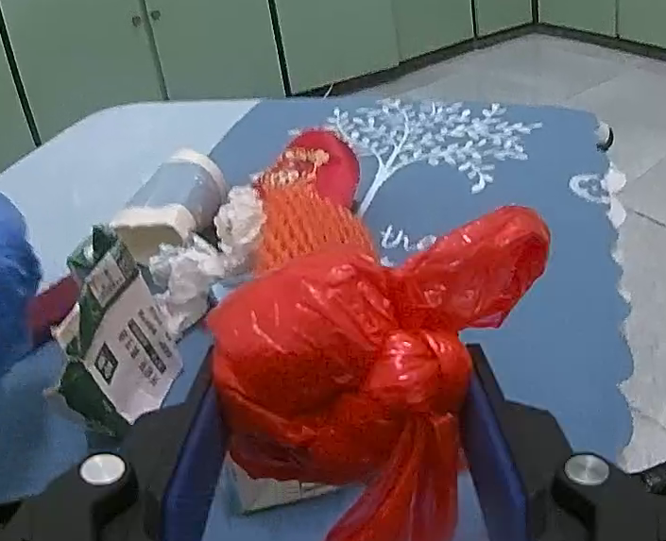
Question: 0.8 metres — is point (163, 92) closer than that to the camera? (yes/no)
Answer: no

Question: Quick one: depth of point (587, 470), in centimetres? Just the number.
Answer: 7.2

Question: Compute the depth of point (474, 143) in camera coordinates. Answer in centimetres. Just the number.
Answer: 42.9

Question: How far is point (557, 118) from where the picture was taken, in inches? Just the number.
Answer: 17.1

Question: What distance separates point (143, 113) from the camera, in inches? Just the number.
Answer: 24.1

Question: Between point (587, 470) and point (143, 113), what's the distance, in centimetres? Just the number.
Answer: 62.9

